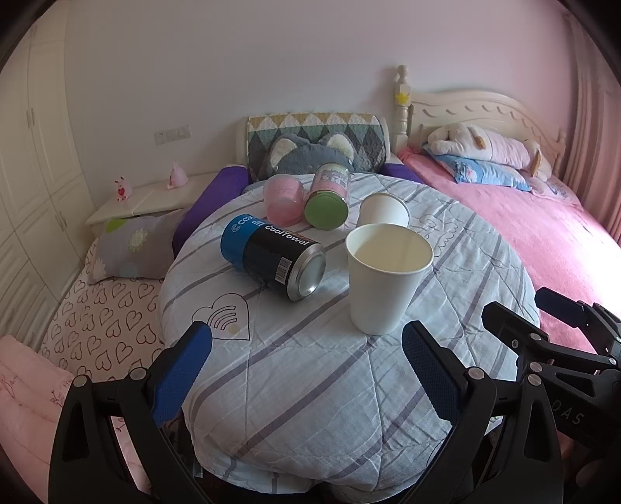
The direct distance between the white paper cup at 386,278 and the green-lidded jar at 328,196 works out to 193 mm.
Looking through the camera, the pink cup at 283,198 is about 335 mm away.
The Euclidean distance from the pink cup at 283,198 to the round striped table at 330,388 measures 255 mm.
With the green-lidded jar at 328,196 set to zero depth, the surface at 206,97 sits at 690 mm.
The distance separating the surface at 236,425 and the surface at 206,97 is roughly 1406 mm.
